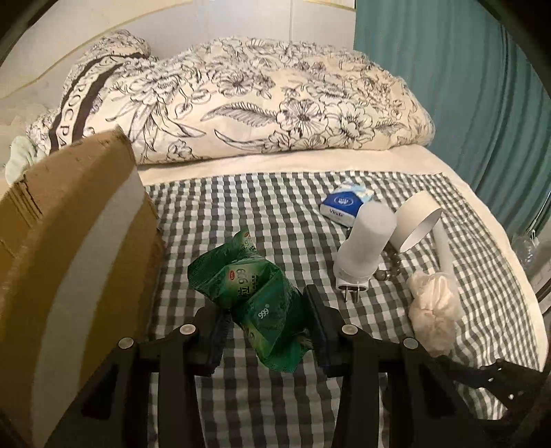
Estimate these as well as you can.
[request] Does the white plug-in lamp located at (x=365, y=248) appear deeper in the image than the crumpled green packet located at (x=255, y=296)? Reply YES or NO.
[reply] YES
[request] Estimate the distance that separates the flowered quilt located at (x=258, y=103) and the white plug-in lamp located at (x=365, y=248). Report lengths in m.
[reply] Around 0.321 meters, point to point.
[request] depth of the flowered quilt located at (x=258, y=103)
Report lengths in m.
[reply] I'd estimate 0.334 meters.
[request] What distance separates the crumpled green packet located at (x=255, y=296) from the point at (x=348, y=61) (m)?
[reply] Around 0.682 meters, point to point.
